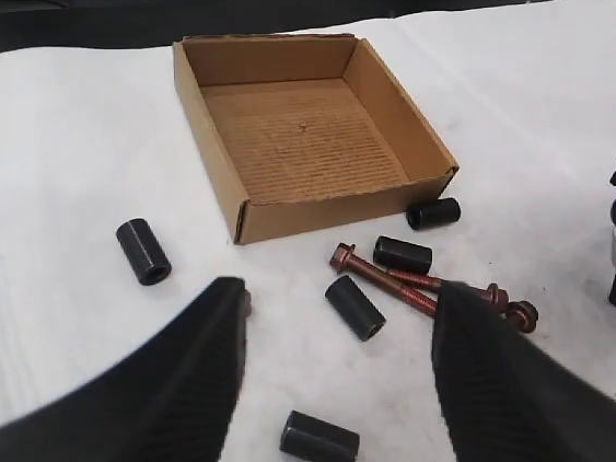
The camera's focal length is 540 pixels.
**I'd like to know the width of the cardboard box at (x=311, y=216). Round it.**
Roughly 16 centimeters.

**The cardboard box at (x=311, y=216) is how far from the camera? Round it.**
The cardboard box at (x=311, y=216) sits about 33 centimeters away.

